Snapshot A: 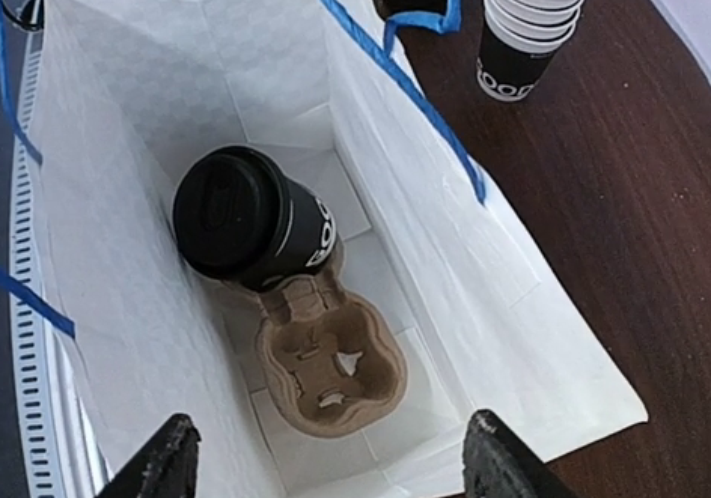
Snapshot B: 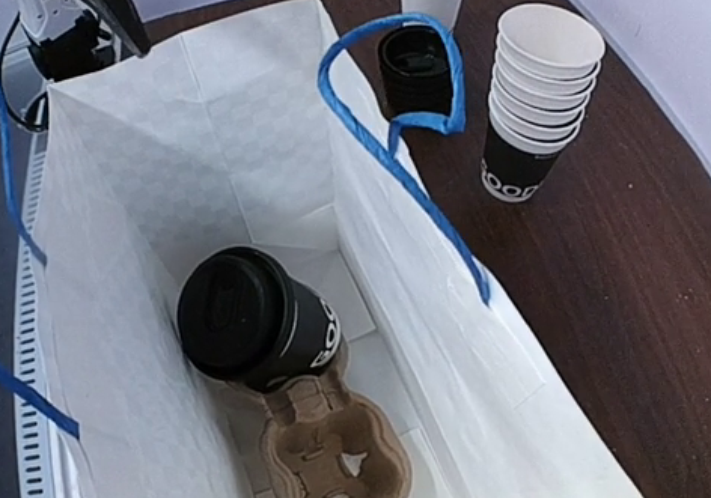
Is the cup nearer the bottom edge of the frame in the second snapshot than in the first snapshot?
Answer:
yes
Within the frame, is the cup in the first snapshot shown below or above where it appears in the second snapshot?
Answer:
above
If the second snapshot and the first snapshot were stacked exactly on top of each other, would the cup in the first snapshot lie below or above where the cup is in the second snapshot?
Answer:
above
